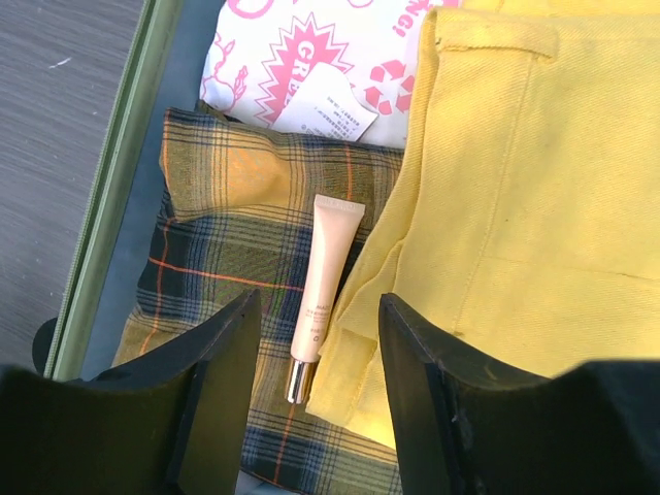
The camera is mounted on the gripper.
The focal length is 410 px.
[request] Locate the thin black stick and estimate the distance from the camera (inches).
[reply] I don't see a thin black stick.
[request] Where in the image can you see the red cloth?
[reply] I can't spot any red cloth.
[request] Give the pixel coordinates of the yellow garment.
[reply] 516,206
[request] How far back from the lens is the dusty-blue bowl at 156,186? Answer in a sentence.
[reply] I'd need a view that shows the dusty-blue bowl, and this one doesn't.
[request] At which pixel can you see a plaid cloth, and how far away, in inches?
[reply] 227,227, 9.5 inches
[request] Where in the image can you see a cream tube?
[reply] 325,278
